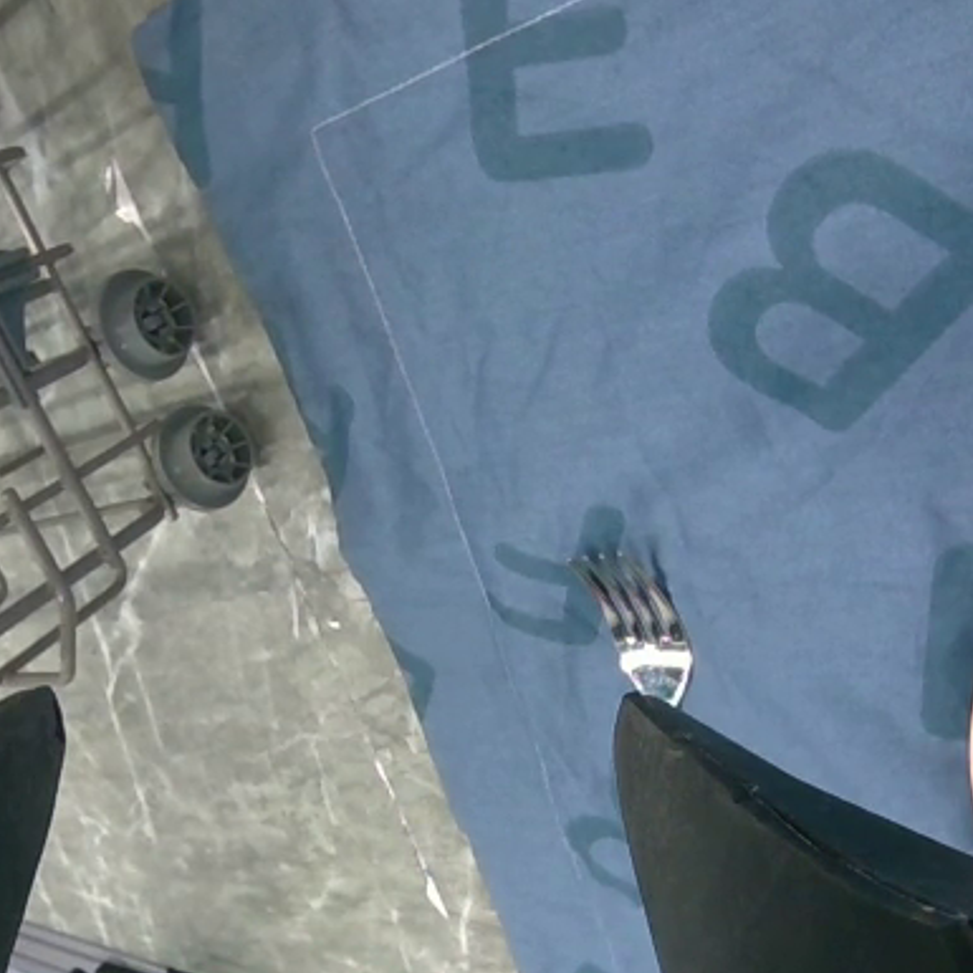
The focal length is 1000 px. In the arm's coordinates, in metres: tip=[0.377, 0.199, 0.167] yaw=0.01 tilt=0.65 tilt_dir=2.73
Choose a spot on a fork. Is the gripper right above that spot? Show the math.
Fork: at (643, 620)
Spot straight below the gripper: (682, 388)
Gap right in the image ≈ 0.000 m
Gap up in the image ≈ -0.072 m
Image right, in the arm's axes = (cos(yaw), sin(yaw)) = (cos(0.01), sin(0.01)) = (1.000, 0.010)
Image up, in the arm's axes = (-sin(yaw), cos(yaw)) = (-0.010, 1.000)
Move = gap right · image right + gap up · image up = 0.000 · (1.000, 0.010) + (-0.072) · (-0.010, 1.000) = (0.001, -0.072) m
Target = tip + move = (0.377, 0.199) + (0.001, -0.072) = (0.378, 0.127) m
Length of the move = √(0.001² + (-0.072)²) = 0.072 m
Lined up (within 0.02 m)? 0.072 ≥ 0.02, so no
